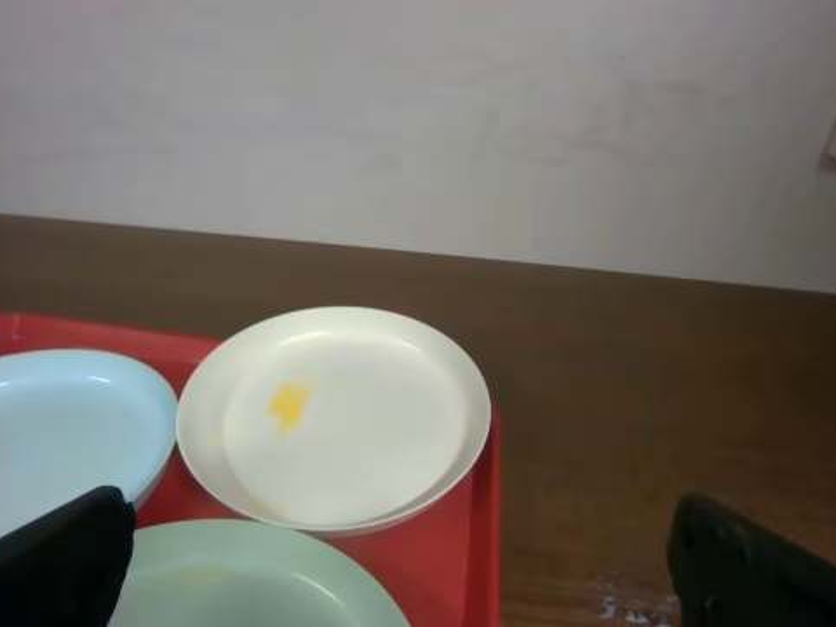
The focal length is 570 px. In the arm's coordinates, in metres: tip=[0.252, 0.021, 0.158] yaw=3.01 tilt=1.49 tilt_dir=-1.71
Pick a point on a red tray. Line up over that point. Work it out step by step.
Red tray: pixel (431, 558)
Where the gripper would land: below the image
Error right in the image ≈ 0.025 m
Error up in the image ≈ 0.119 m
Image right, in the arm's axes = (cos(yaw), sin(yaw)) = (cos(3.01), sin(3.01)) = (-0.991, 0.131)
Image up, in the arm's axes = (-sin(yaw), cos(yaw)) = (-0.131, -0.991)
Move = error right × image right + error up × image up = 0.025 × (-0.991, 0.131) + 0.119 × (-0.131, -0.991) = (-0.040, -0.115) m
Target = tip + move = (0.252, 0.021) + (-0.040, -0.115) = (0.212, -0.094) m
Distance to move = √((-0.040)² + (-0.115)²) = 0.122 m
Lined up before moving (within 0.02 m)? 0.122 ≥ 0.02, so no
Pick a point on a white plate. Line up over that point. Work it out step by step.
White plate: pixel (335, 410)
Where the gripper would land: below the image
Error right in the image ≈ -0.033 m
Error up in the image ≈ 0.220 m
Image right, in the arm's axes = (cos(yaw), sin(yaw)) = (cos(3.01), sin(3.01)) = (-0.991, 0.131)
Image up, in the arm's axes = (-sin(yaw), cos(yaw)) = (-0.131, -0.991)
Move = error right × image right + error up × image up = -0.033 × (-0.991, 0.131) + 0.220 × (-0.131, -0.991) = (0.004, -0.222) m
Target = tip + move = (0.252, 0.021) + (0.004, -0.222) = (0.256, -0.201) m
Distance to move = √(0.004² + (-0.222)²) = 0.222 m
Lined up before moving (within 0.02 m)? 0.222 ≥ 0.02, so no
